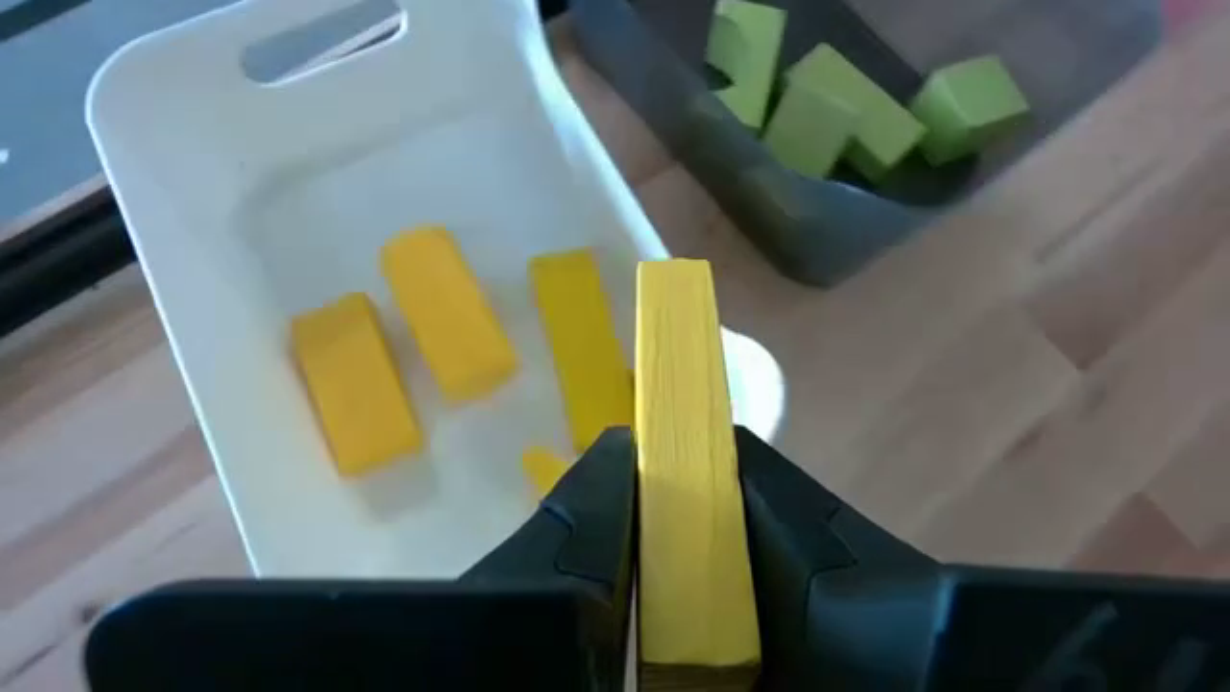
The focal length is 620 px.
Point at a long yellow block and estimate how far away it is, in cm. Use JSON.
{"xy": [687, 452], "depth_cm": 9.1}
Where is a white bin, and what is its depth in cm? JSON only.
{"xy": [212, 250], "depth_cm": 23.5}
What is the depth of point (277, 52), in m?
0.224
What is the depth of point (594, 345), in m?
0.234
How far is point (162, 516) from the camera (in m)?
0.230
